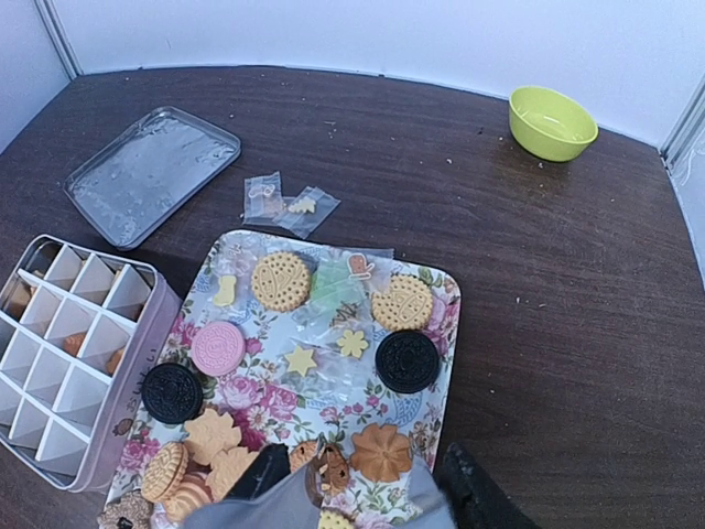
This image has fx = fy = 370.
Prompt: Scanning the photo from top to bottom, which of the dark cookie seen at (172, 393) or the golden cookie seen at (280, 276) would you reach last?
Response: the dark cookie

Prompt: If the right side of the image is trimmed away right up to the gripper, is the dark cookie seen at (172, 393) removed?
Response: no

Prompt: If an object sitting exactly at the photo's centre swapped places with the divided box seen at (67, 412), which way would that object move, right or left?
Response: left

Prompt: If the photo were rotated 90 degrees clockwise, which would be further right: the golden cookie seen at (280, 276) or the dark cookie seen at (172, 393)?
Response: the golden cookie

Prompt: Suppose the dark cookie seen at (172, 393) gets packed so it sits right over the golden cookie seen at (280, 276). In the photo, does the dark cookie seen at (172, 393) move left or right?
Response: right

